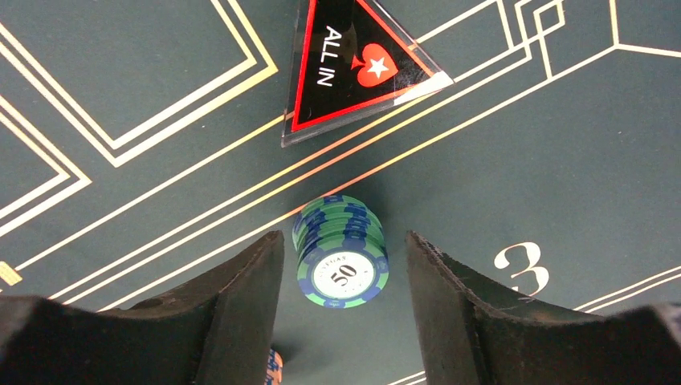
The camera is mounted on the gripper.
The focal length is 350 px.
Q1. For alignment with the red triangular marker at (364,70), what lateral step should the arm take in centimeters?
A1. 0.8 centimetres to the right

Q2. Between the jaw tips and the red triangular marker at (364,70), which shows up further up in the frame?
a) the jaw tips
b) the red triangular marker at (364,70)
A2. b)

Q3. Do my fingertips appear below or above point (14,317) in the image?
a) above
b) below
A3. a)

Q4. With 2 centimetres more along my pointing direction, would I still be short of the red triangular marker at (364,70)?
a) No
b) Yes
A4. b)

